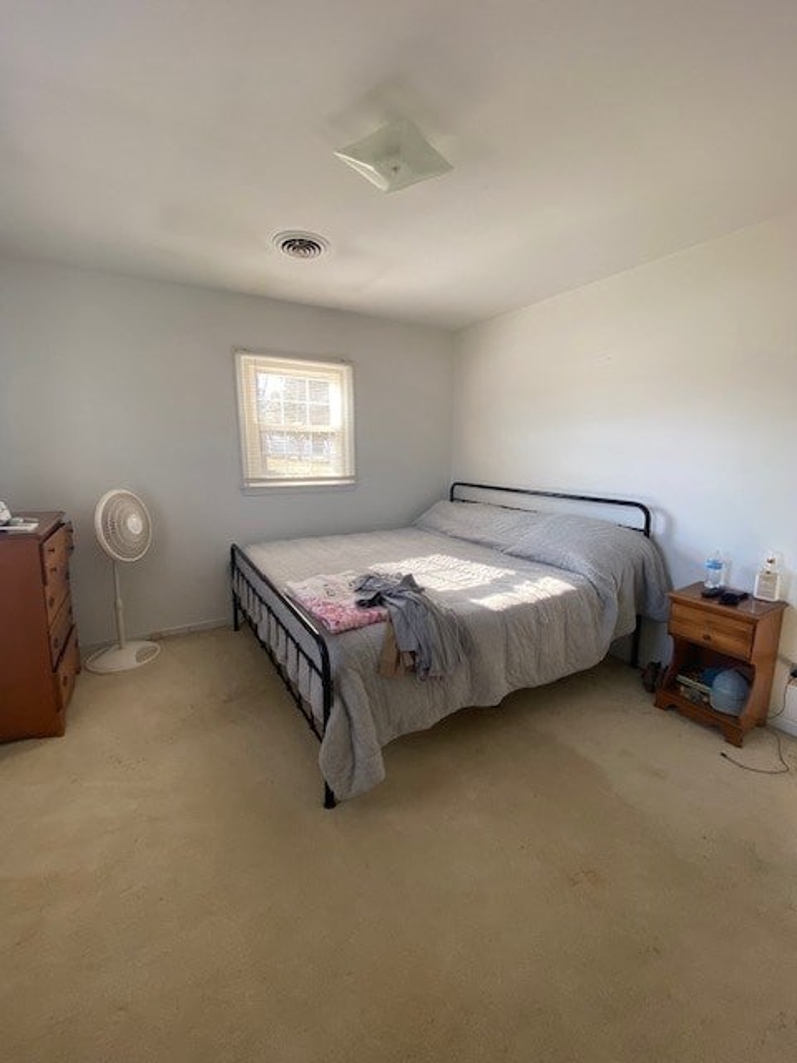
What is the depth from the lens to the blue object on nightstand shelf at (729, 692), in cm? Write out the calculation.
Edges: (731, 668), (731, 716)
Actual span across the line of sight ≈ 23.9 cm
Apparent span = 716 - 668 = 48 px
Focal length ≈ 470 px
Distance from the camera = focal length · actual span / apparent span = 470 · 23.9 / 48 = 234.0 cm
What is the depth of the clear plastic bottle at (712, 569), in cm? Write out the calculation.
Edges: (714, 553), (712, 590)
Actual span across the line of sight ≈ 20.4 cm
Apparent span = √((714 - 712)² + (590 - 553)²) = 37 px
Distance from the camera = focal length · actual span / apparent span = 470 · 20.4 / 37 = 259.1 cm
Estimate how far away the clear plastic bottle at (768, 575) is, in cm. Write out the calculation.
Edges: (771, 554), (765, 601)
Actual span across the line of sight ≈ 24.2 cm
Apparent span = √((771 - 765)² + (601 - 554)²) = 47 px
Distance from the camera = focal length · actual span / apparent span = 470 · 24.2 / 47 = 242.0 cm
